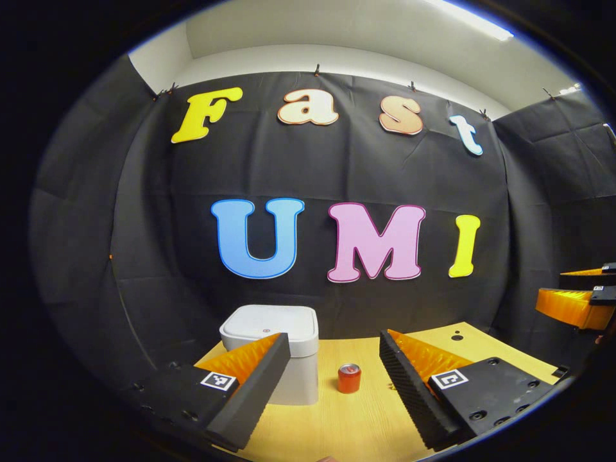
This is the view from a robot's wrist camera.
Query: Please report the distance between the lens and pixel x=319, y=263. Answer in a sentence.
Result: Pixel x=319, y=263 sits 70.1 cm from the camera.
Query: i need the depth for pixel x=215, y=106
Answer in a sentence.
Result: Measured from the camera, pixel x=215, y=106 is 69.6 cm away.
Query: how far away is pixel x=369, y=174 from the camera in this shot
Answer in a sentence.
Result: Pixel x=369, y=174 appears at a camera distance of 67.7 cm.
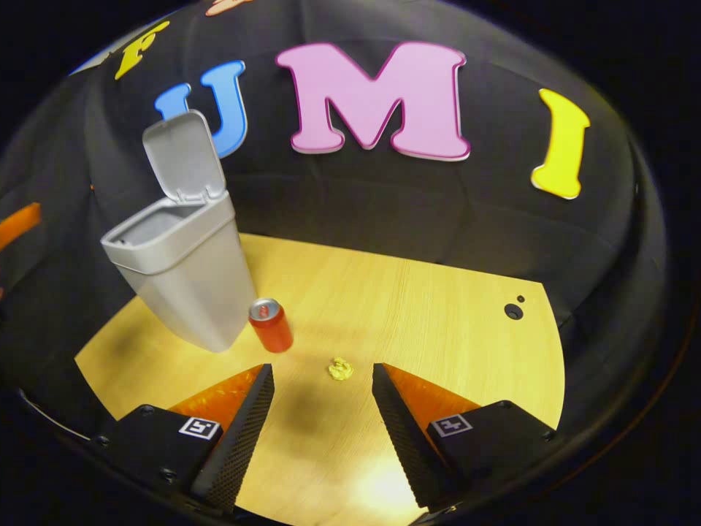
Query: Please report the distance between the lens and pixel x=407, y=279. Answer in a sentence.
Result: Pixel x=407, y=279 sits 58.2 cm from the camera.
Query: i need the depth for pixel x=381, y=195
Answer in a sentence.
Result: Measured from the camera, pixel x=381, y=195 is 52.2 cm away.
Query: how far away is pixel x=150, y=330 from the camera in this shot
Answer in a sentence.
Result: Pixel x=150, y=330 appears at a camera distance of 44.4 cm.
